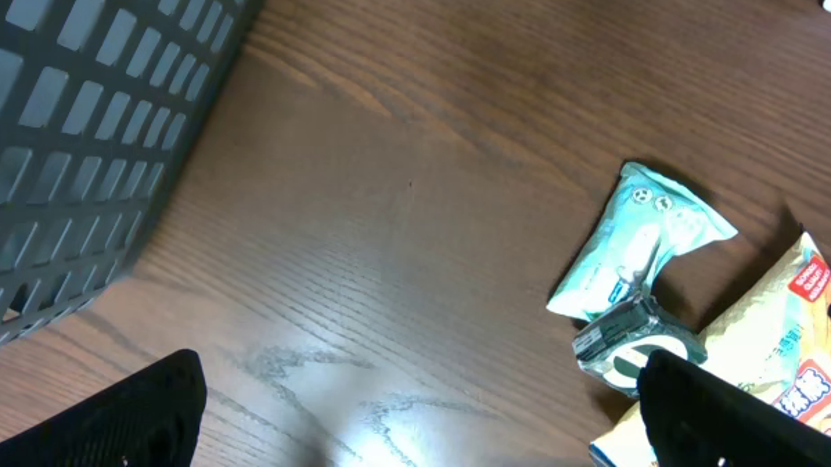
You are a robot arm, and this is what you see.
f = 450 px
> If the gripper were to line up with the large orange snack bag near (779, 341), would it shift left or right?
Easy: right.
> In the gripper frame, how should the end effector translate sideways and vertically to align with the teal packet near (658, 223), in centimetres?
Move 16.8 centimetres right and 6.7 centimetres down.
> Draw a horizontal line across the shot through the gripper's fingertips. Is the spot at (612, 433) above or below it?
The spot at (612, 433) appears below the gripper's fingertips in the shot.
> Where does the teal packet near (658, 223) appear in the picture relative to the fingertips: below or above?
The teal packet near (658, 223) appears above the fingertips in the picture.
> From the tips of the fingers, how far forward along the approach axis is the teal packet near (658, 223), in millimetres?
Something like 207 millimetres.
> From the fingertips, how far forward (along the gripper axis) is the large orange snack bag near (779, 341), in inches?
About 6.1 inches along the axis.
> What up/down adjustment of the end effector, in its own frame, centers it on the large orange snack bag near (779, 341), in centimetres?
Move the gripper 12.7 centimetres down.
